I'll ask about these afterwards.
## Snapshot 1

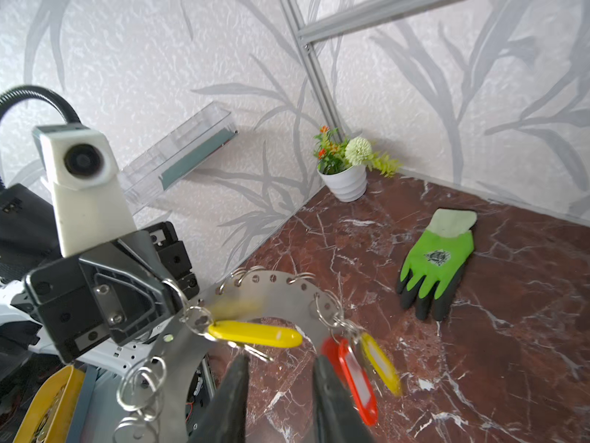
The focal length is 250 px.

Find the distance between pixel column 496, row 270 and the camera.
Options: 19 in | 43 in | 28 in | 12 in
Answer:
19 in
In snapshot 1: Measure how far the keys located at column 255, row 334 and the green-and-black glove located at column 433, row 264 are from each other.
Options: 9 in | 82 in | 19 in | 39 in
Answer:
19 in
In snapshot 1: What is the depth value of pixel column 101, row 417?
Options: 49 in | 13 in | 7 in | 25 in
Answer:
25 in
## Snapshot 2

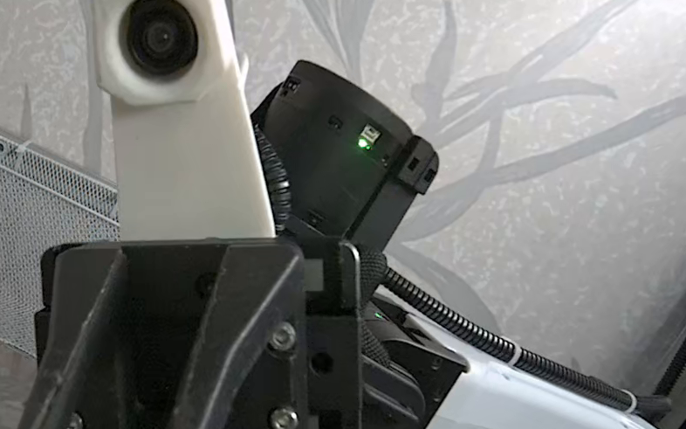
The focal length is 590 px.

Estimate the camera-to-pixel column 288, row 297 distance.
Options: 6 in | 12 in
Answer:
6 in
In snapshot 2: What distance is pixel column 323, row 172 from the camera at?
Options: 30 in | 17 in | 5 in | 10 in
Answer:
10 in
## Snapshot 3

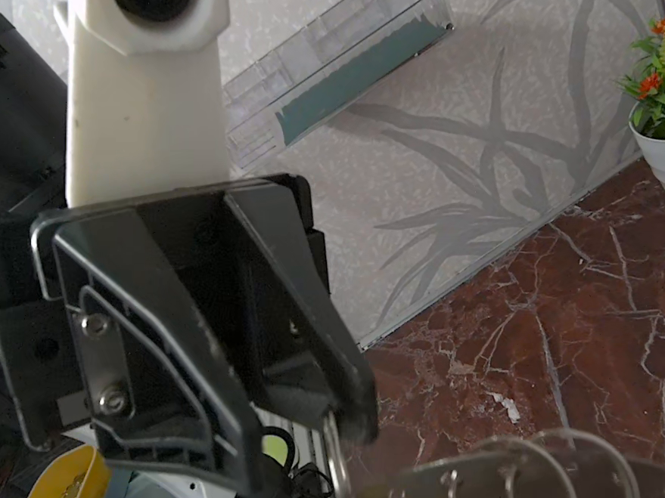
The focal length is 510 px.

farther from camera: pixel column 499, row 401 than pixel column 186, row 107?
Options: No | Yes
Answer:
Yes
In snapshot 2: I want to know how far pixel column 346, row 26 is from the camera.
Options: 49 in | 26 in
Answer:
26 in
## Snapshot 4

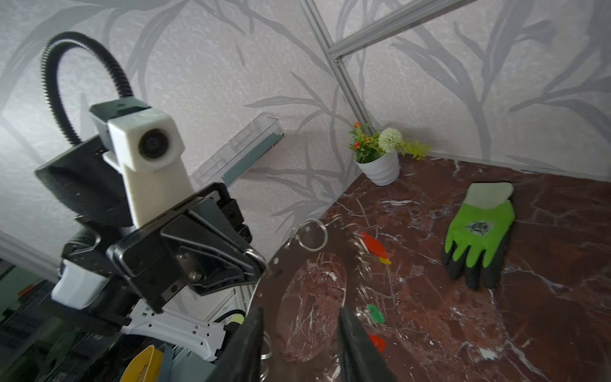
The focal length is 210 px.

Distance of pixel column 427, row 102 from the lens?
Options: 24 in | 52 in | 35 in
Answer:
24 in
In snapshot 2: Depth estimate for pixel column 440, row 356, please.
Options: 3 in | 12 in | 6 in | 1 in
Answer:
12 in
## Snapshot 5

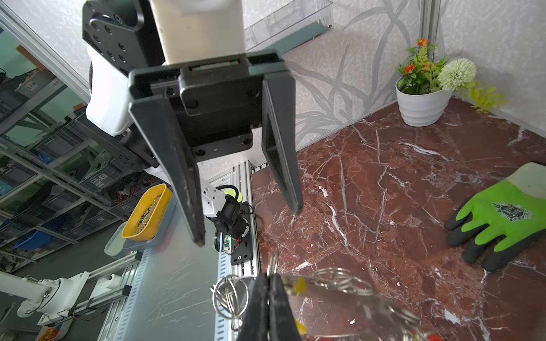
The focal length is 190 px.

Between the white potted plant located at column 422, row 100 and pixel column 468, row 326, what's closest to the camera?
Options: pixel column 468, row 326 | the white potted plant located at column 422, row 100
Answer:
pixel column 468, row 326
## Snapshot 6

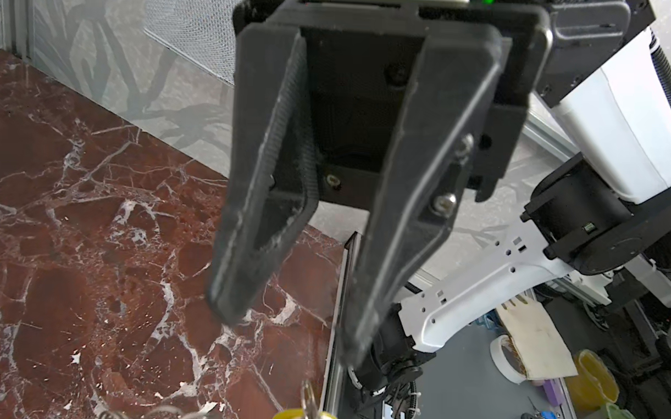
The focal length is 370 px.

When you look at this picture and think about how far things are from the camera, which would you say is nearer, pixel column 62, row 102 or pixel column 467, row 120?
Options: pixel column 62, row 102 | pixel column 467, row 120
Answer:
pixel column 467, row 120
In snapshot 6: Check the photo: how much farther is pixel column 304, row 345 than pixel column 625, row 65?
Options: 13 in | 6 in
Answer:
13 in
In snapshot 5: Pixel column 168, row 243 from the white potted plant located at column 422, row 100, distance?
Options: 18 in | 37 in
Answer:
37 in
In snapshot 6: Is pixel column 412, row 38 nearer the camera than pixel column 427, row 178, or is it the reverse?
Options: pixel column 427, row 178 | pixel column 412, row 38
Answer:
pixel column 427, row 178
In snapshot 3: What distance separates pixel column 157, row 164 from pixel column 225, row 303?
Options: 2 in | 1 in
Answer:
2 in
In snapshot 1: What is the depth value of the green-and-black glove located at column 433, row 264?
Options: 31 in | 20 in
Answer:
20 in
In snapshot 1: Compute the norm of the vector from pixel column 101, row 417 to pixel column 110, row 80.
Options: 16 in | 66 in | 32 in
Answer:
32 in
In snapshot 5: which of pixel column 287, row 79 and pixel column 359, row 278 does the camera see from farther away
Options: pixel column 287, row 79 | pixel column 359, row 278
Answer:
pixel column 359, row 278
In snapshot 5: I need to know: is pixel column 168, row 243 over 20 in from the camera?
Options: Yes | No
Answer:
Yes
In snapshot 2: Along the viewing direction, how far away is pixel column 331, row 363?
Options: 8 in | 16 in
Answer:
8 in
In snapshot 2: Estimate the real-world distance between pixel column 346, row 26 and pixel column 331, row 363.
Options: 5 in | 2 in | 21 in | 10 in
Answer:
21 in
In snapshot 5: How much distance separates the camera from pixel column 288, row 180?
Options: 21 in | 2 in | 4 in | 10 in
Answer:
4 in
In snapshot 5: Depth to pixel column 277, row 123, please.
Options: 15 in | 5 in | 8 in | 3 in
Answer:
5 in
